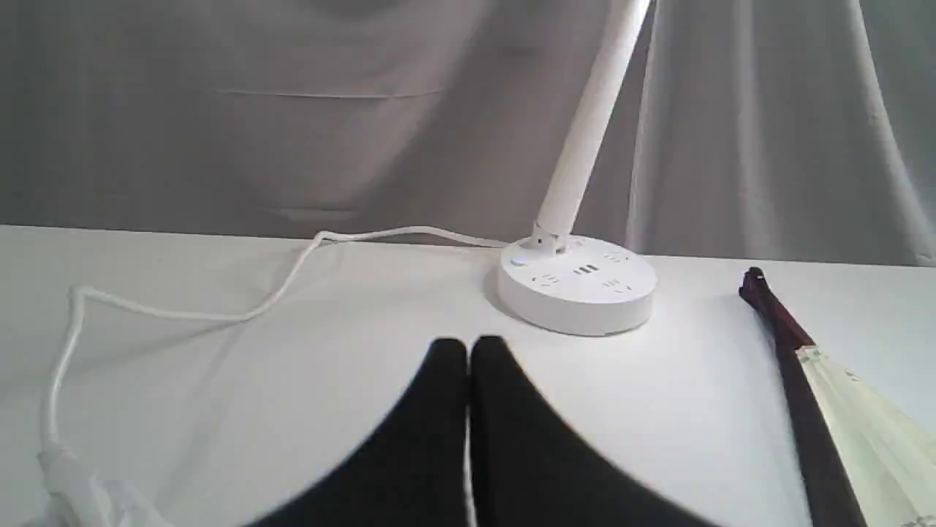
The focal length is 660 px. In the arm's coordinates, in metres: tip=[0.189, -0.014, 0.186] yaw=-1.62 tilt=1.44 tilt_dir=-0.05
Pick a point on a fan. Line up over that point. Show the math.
Fan: at (812, 410)
Going straight down, the gripper lands: below the image
Offset right in the image ≈ 0.260 m
Offset up in the image ≈ 0.255 m
Image right, in the arm's axes = (cos(yaw), sin(yaw)) = (cos(-1.62), sin(-1.62)) = (-0.049, -0.999)
Image up, in the arm's axes = (-sin(yaw), cos(yaw)) = (0.999, -0.049)
Move = offset right * image right + offset up * image up = 0.260 * (-0.049, -0.999) + 0.255 * (0.999, -0.049) = (0.242, -0.272) m
Target = tip + move = (0.189, -0.014) + (0.242, -0.272) = (0.431, -0.286) m
Distance to move = sqrt(0.242^2 + (-0.272)^2) = 0.364 m
Lined up already (within 0.02 m)? 0.364 >= 0.02, so no
